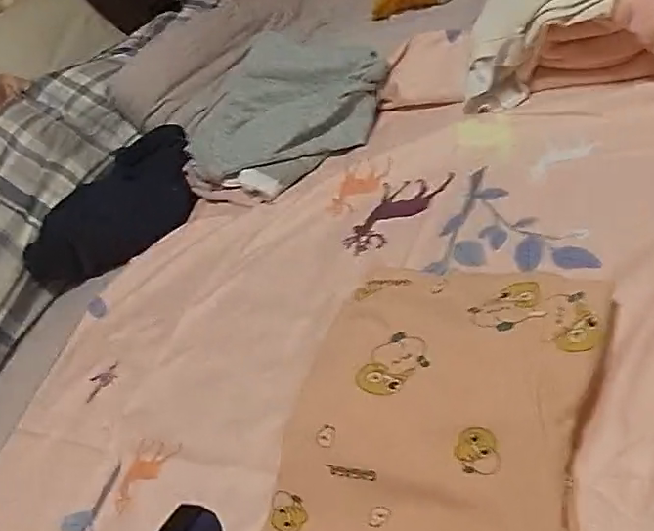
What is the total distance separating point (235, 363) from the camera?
52.5 cm

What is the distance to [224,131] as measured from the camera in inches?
33.25

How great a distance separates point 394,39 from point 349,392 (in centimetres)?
60.2

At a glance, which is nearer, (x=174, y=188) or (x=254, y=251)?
(x=254, y=251)

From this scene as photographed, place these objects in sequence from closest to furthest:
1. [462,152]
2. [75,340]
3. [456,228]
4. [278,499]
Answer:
[278,499]
[456,228]
[462,152]
[75,340]

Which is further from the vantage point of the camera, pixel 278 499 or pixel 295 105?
pixel 295 105

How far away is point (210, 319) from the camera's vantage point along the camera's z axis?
600 millimetres

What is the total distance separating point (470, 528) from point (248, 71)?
0.747 meters

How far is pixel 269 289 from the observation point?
589 millimetres

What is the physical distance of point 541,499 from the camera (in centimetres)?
27.5

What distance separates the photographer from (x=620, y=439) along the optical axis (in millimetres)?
289

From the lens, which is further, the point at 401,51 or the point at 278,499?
the point at 401,51

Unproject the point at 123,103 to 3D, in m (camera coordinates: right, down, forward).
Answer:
(-0.393, -0.305, 1.059)

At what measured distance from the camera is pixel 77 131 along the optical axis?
105.8 centimetres

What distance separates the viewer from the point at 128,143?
42.48 inches

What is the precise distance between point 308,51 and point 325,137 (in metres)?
0.165

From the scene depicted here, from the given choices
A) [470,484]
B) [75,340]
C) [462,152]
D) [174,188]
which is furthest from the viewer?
[174,188]

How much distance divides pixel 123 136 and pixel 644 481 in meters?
1.063

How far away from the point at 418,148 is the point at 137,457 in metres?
0.422

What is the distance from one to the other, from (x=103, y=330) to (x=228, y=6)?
785mm

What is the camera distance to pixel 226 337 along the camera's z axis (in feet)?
1.843

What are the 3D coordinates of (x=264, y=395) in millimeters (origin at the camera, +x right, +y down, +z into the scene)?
(-52, 101, 470)

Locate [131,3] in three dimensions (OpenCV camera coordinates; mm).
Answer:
(-541, -678, 1410)
